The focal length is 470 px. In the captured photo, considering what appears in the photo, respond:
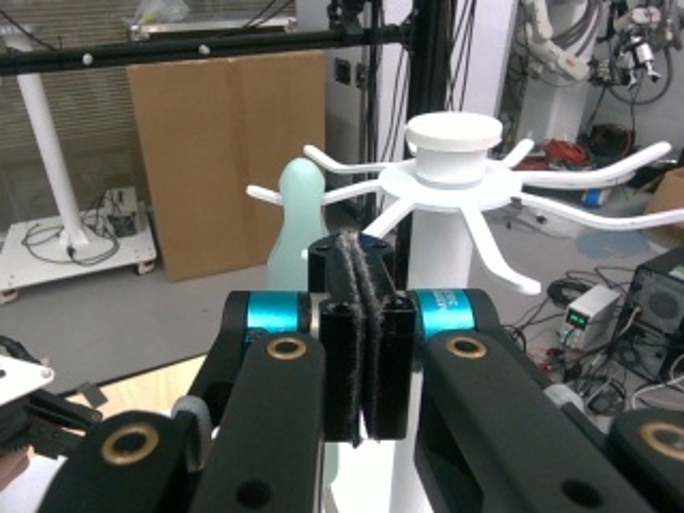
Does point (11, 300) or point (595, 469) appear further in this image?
point (11, 300)

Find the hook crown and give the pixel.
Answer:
(454, 161)

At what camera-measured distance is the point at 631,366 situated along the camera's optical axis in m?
1.57

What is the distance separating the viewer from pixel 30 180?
2.16 m

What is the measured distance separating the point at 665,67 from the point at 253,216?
2464 mm

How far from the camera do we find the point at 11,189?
6.993ft

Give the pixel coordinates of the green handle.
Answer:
(302, 214)

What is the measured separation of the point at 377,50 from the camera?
122.7cm

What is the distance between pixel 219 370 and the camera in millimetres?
76

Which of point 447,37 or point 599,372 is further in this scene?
point 599,372

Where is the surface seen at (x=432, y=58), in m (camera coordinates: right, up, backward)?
(0.231, 0.510, -1.220)

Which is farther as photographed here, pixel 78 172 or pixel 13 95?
pixel 78 172

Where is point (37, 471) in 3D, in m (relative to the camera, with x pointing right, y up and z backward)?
(-0.348, -0.246, -0.496)

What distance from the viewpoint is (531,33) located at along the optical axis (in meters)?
2.38

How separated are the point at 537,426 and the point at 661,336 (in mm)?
1698

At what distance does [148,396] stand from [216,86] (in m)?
1.31

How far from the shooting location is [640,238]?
2.39 m

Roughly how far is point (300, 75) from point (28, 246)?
145.9cm

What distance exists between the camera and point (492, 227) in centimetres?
246.7
